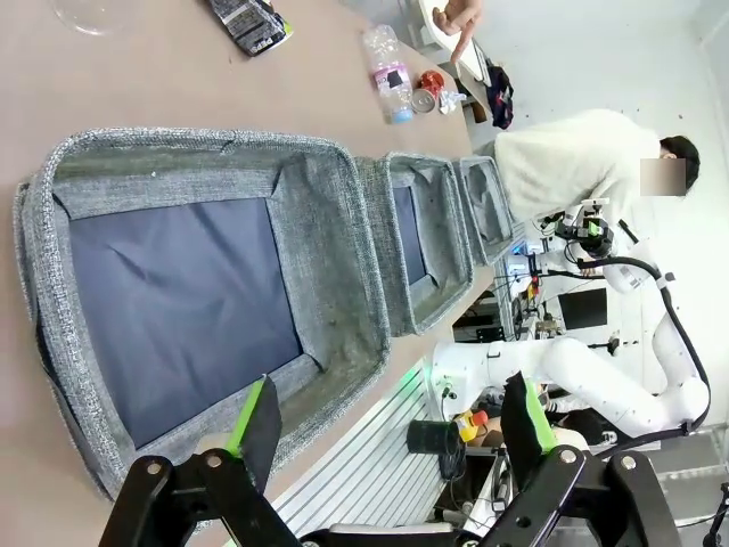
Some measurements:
Prompt: Between the dark printed can @ x=252, y=21 and the surface at x=392, y=358, which is further from where the shot was taken? Answer in a sentence.
Response: That's the surface at x=392, y=358.

Prompt: Between the surface at x=337, y=185 and the surface at x=608, y=66, which is further from where the shot was taken? Answer in a sentence.
Response: That's the surface at x=608, y=66.

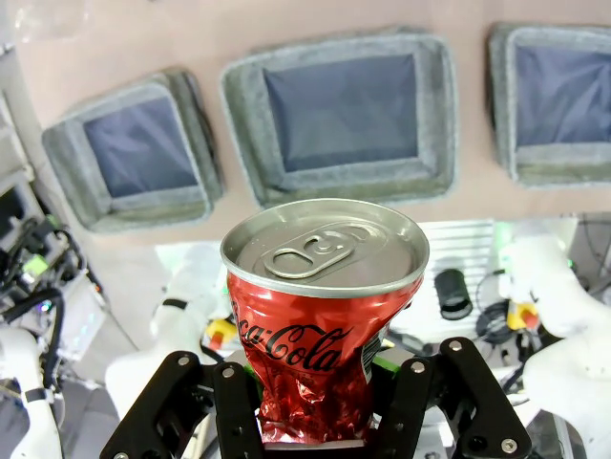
Prompt: Between the surface at x=211, y=263 and the crushed red can @ x=321, y=315, which is further from where the shot was taken? Answer in a sentence.
Response: That's the surface at x=211, y=263.

Prompt: Between the surface at x=164, y=258 and the surface at x=148, y=286, which is further from where the shot was taken? Answer in a sentence.
Response: That's the surface at x=148, y=286.

